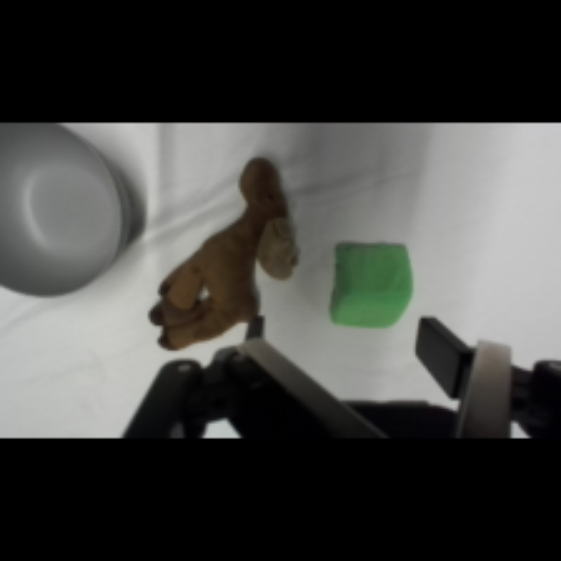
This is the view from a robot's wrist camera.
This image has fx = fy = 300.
Prompt: At which pixel can you see a grey bowl, and how far away, in centimeters?
Response: (56, 206), 34 centimeters

Prompt: Measured from the camera, is the point at (138, 376) farther than the point at (534, 174)? (yes/no)
Response: yes

